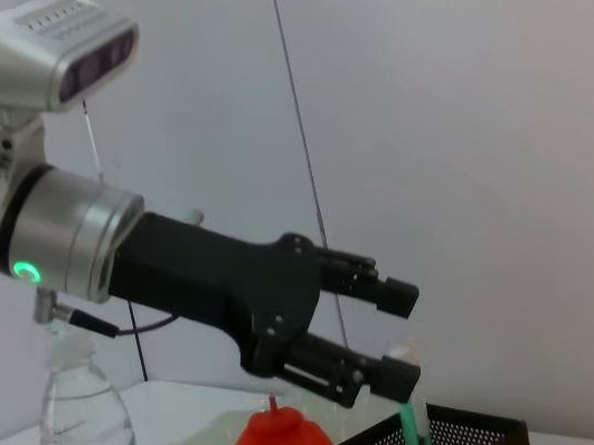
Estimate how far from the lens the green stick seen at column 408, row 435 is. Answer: I'd estimate 37.2 centimetres.
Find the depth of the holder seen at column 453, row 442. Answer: The camera is 36.7 centimetres from the holder seen at column 453, row 442.
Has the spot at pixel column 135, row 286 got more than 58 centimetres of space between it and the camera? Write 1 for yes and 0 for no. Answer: 0
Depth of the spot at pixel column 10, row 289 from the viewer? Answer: Estimated at 91.4 centimetres.
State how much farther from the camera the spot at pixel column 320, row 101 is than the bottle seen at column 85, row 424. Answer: The spot at pixel column 320, row 101 sits 23.6 centimetres further back.
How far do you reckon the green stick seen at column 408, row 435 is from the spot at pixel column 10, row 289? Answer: Roughly 69.9 centimetres.
